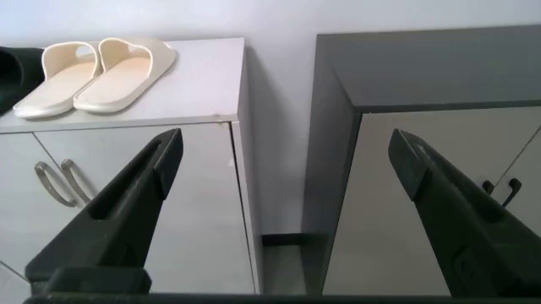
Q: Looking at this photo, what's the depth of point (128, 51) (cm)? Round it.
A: Maybe 49 cm.
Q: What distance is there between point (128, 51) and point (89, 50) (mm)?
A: 77 mm or so.
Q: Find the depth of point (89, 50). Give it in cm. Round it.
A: I'd estimate 50 cm.
